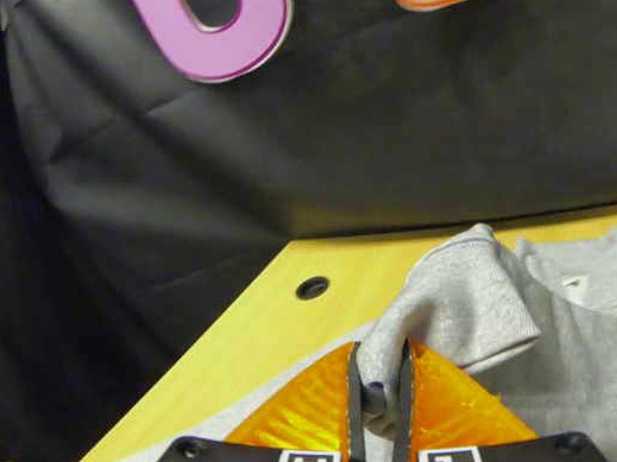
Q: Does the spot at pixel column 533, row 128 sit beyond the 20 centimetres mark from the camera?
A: Yes.
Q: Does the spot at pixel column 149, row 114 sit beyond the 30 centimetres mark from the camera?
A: Yes.
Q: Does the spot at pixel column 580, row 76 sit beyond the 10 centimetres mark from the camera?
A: Yes.
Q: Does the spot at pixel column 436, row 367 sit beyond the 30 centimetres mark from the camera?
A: No.
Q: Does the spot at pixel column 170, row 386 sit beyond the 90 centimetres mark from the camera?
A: No.
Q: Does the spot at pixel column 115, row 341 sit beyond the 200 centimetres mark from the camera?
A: No.
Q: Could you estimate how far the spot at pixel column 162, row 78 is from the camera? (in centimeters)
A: 44.0 centimetres.
